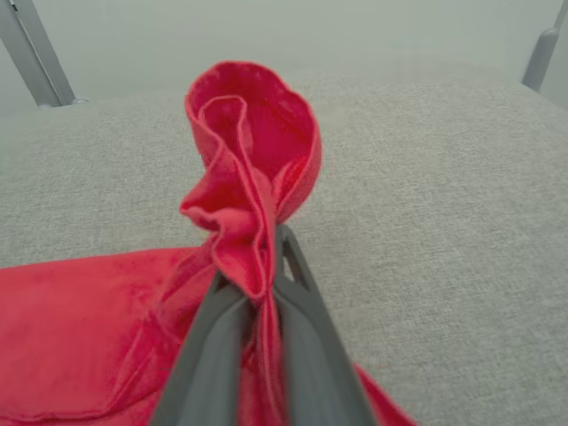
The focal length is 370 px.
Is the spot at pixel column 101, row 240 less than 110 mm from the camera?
no
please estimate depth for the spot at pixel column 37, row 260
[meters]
around 0.191 m
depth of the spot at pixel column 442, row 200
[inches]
around 8.8 in
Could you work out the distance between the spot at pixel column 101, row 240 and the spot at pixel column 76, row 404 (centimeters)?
around 9.5 cm
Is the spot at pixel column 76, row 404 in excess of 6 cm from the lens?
yes
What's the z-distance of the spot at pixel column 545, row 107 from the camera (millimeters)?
around 320 mm
